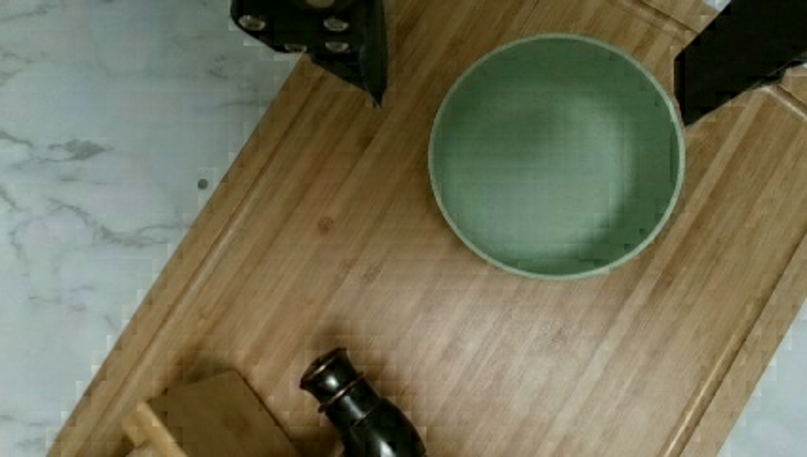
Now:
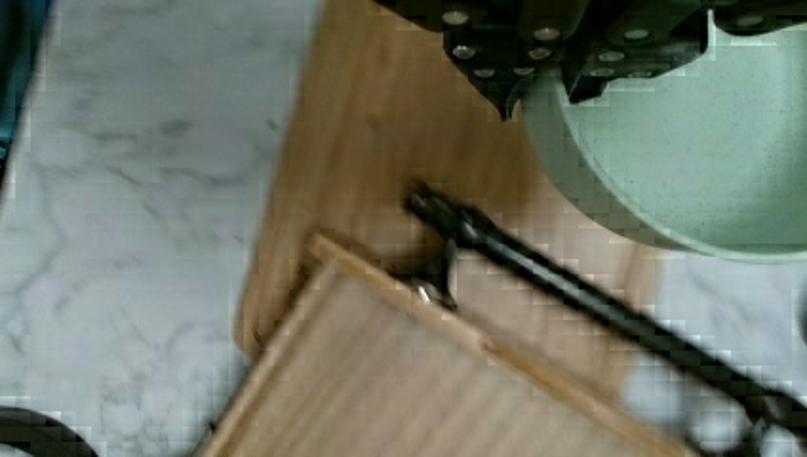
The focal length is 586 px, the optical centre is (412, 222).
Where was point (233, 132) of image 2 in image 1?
[153, 181]
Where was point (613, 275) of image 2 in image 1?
out of view
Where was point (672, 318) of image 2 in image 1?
out of view
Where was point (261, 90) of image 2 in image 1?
[207, 141]
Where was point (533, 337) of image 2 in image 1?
out of view
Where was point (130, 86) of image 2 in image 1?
[52, 84]
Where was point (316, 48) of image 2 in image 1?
[288, 113]
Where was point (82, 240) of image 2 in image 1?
out of view
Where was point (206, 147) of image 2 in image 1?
[113, 189]
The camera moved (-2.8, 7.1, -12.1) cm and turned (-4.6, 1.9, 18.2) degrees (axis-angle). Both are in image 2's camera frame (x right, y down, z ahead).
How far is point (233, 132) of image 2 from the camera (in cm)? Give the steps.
Match in image 1: (153, 181)
Lens distortion: small
With the camera's turn undone = (153, 181) rotated by (4.6, -1.9, -18.2) degrees = (122, 221)
Parallax in x = 122 - 233 = -111 px
Pixels from centre = 122 - 412 = -290 px
Depth = (focal length * move right - pixels from centre * move ahead) / parallax = (586 * (-2.8) - (-290) * (-12.1)) / (-111) = (-1640.8 - 3509) / (-111) = -5149.8 / (-111) = 46.4 cm
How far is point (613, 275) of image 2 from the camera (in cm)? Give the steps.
Match in image 1: out of view, so can't triangulate
Depth: about 43.5 cm
